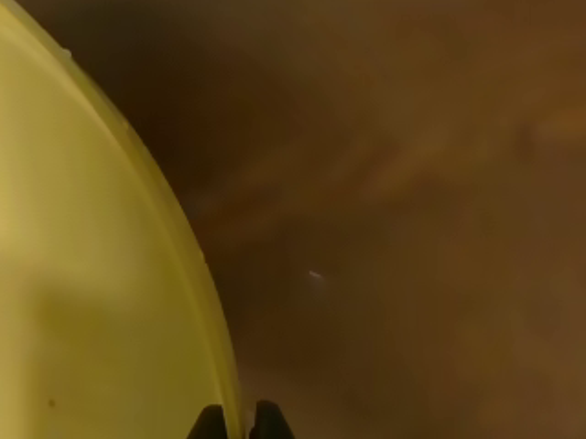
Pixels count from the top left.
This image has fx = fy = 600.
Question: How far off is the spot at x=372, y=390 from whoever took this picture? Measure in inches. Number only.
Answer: 11.4

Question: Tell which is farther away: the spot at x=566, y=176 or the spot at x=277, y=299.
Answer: spot at x=566, y=176

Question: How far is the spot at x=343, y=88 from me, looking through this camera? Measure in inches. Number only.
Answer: 13.3

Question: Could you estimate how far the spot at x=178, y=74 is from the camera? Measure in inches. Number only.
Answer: 12.6

